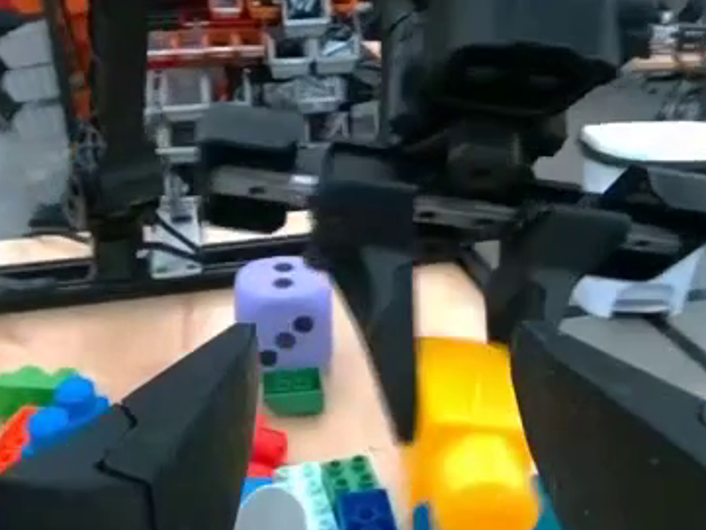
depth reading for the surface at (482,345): 21.7cm.
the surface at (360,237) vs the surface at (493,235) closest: The surface at (360,237).
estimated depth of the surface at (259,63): 215.5cm.
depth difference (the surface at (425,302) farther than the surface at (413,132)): 42.8cm.
